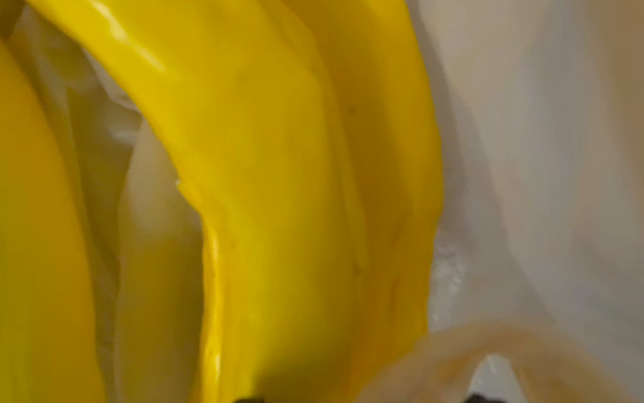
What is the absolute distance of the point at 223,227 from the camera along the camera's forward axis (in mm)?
109

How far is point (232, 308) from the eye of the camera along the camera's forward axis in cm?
11.4

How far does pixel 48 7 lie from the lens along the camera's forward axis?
0.094 metres

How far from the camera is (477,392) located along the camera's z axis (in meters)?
0.160
